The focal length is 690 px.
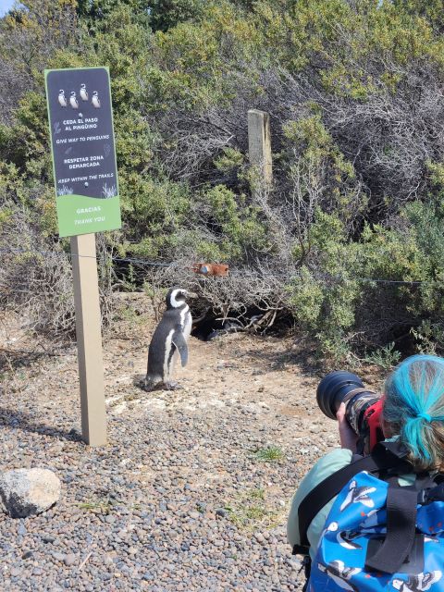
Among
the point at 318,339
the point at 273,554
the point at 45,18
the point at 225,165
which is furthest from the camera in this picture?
the point at 45,18

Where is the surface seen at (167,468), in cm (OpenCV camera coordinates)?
(-33, 107, 430)

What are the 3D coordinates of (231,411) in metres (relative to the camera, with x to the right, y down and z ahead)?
(0.07, 0.85, 5.14)

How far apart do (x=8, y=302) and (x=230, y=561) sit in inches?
187

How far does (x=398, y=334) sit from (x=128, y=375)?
2463 millimetres

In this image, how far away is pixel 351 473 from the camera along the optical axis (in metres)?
1.56

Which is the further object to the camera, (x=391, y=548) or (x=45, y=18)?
(x=45, y=18)

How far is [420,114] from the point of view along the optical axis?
776cm

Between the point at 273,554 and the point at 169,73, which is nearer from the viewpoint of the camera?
the point at 273,554

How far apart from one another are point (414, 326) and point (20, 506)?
3.74 meters

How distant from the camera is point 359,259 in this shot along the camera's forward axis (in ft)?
20.2

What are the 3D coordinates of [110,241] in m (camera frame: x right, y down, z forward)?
(-1.21, -0.59, 7.56)

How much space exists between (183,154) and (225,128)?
662 millimetres

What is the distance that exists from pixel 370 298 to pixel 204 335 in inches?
81.3

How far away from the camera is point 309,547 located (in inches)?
65.8

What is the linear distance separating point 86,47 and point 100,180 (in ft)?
26.1

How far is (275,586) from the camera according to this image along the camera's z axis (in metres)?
3.22

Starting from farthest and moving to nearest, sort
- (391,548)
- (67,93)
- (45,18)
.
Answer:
(45,18) → (67,93) → (391,548)

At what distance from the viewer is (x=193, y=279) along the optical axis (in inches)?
289

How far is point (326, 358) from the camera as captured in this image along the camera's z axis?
234 inches

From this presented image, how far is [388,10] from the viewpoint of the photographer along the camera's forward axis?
926 centimetres

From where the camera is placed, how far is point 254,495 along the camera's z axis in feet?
12.9

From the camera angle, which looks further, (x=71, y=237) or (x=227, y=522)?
(x=71, y=237)
